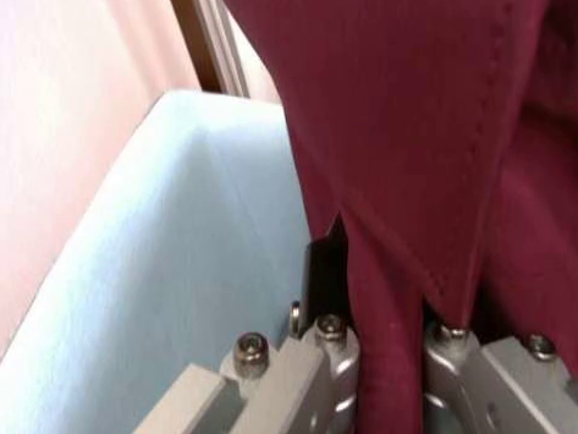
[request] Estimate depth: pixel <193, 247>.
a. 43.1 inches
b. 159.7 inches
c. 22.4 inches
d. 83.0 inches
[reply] c. 22.4 inches
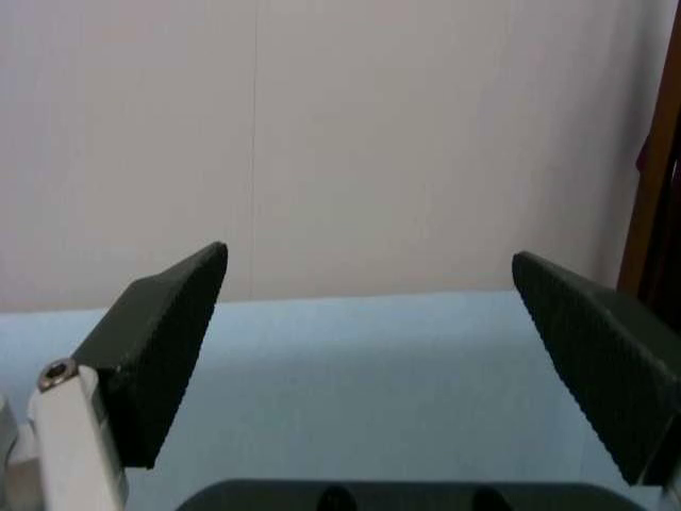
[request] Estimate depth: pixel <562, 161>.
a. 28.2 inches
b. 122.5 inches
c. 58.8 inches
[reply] a. 28.2 inches
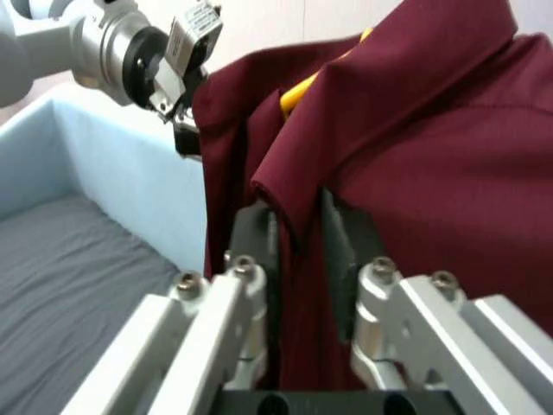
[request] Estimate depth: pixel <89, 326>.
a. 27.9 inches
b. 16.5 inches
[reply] a. 27.9 inches
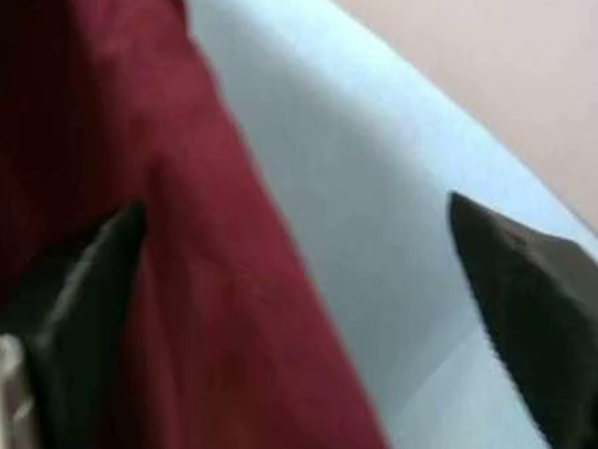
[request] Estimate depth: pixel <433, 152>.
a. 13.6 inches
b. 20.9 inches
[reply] b. 20.9 inches
